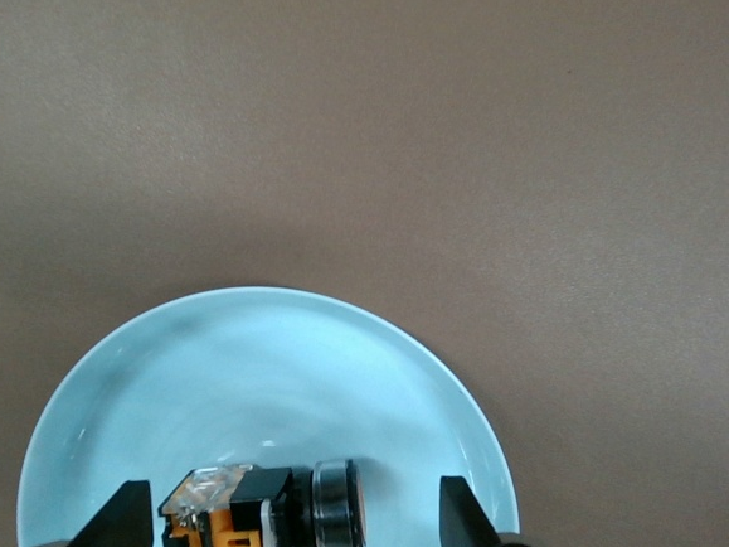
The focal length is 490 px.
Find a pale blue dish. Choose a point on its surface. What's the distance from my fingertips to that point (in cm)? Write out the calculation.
Where the fingertips would meet: pixel (299, 487), depth ≈ 16.4 cm
Pale blue dish: pixel (266, 376), depth ≈ 18.9 cm
Forward = object depth - fingertip depth = 18.9 - 16.4 = 2.5 cm
Right of the fingertips ≈ -1.4 cm
Down from the fingertips ≈ -3.4 cm
Distance = √(forward² + right² + down²) = √(2.5² + (-1.4)² + (-3.4)²) = 4.4 cm
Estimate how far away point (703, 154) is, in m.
0.172
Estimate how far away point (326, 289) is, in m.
0.186
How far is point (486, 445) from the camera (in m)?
0.170
